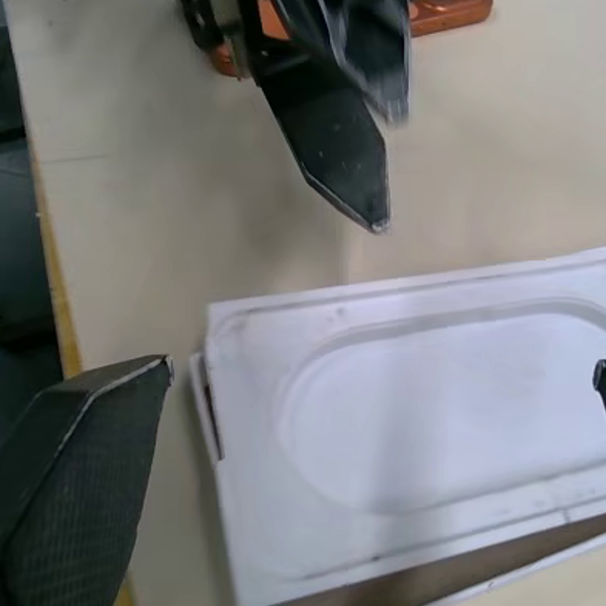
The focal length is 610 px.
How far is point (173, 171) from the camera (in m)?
0.251
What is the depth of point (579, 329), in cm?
21.0
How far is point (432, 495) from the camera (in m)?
0.172
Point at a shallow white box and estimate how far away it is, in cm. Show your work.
Position in the image: (407, 423)
Edge pixels: (432, 277), (542, 567)
Size in the image = √((542 − 432)² + (567 − 277)²) = 310 px
Physical size ≈ 9.7 cm
Distance = focal length × physical size / size in the image = 610 × 9.7 / 310 = 19.1 cm
